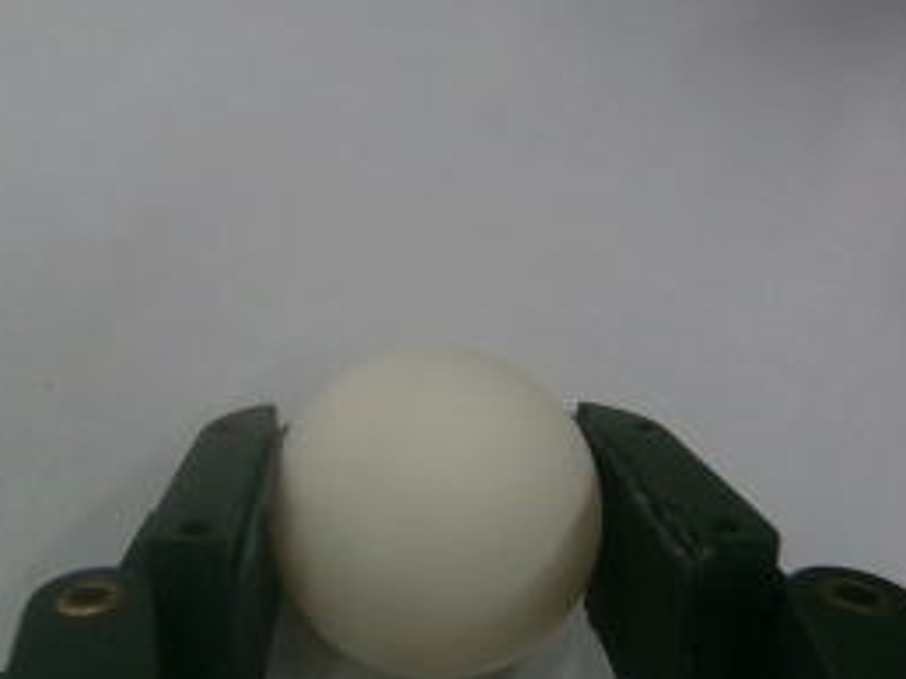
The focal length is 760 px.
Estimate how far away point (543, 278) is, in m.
0.15
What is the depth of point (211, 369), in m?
0.13
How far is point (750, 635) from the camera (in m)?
0.07
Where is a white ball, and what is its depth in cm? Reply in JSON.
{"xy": [439, 488], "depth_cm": 7.1}
